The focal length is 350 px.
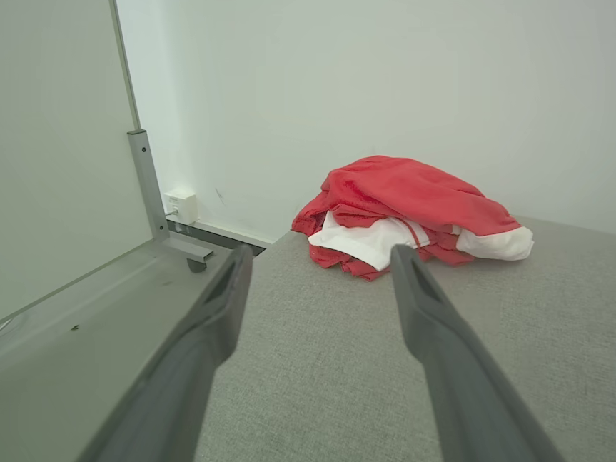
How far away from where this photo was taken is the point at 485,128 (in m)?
0.644

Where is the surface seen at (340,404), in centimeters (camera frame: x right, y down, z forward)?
(2.4, 12.8, 24.8)

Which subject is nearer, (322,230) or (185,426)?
(185,426)

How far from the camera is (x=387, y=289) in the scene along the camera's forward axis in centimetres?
34.6

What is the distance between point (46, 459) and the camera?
0.527 m

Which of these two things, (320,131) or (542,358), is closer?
(542,358)

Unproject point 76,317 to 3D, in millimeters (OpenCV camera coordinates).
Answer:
(-567, 212, 839)

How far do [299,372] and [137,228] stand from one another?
822 mm

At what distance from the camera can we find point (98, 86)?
0.793 m

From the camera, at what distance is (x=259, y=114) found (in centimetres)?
86.2

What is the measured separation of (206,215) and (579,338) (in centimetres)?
98.2

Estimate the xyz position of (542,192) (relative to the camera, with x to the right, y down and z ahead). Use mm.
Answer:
(442, -73, 635)

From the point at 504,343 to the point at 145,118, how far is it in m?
0.974

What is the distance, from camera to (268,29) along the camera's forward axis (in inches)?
30.54

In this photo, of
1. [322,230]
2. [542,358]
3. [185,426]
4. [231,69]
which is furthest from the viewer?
[231,69]

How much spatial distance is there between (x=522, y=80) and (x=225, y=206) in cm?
77.6

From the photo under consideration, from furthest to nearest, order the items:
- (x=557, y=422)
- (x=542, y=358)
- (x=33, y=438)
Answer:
(x=33, y=438) → (x=542, y=358) → (x=557, y=422)

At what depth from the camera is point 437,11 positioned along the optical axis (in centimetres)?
61.7

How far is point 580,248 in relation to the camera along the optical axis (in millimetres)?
400

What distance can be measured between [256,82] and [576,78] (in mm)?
637

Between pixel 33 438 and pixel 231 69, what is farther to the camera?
pixel 231 69

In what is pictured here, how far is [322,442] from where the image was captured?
0.228 metres

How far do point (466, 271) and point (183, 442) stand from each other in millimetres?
356
